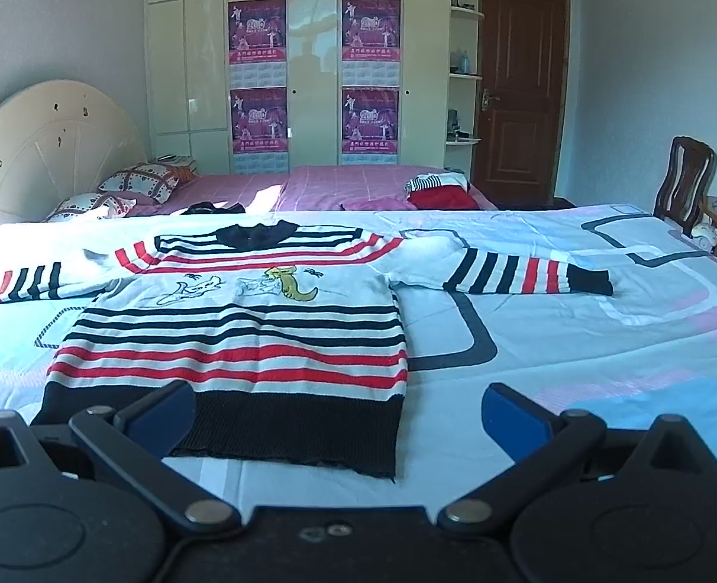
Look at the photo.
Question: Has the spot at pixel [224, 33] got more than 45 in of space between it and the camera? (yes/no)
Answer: Yes.

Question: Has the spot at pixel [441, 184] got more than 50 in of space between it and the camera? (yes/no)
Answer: Yes.

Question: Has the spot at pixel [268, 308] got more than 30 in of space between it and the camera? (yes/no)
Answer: No.

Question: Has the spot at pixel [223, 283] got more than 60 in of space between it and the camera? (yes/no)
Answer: No.

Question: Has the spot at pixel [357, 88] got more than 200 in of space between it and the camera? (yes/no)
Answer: No.

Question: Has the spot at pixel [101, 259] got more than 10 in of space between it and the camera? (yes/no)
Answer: Yes.

